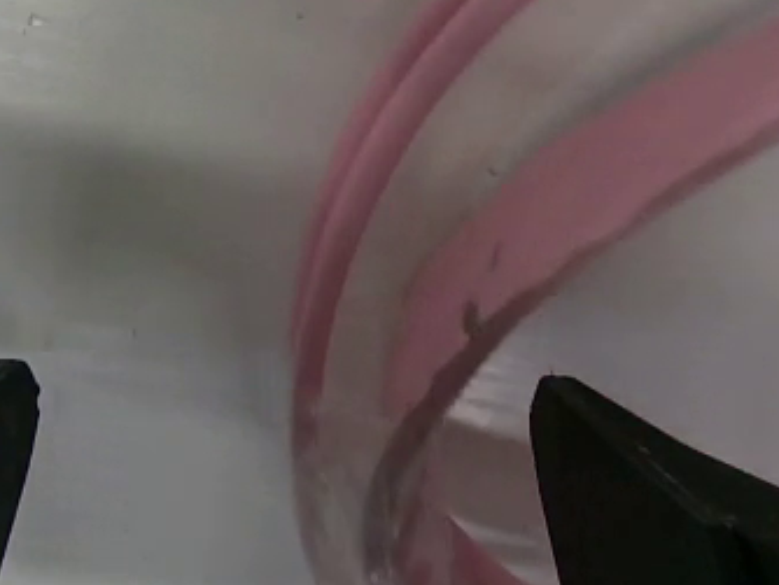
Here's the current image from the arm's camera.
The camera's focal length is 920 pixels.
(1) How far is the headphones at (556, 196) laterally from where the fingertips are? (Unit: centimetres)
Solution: Right 4.6 centimetres.
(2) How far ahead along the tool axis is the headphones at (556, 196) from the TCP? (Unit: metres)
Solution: 0.027 metres.
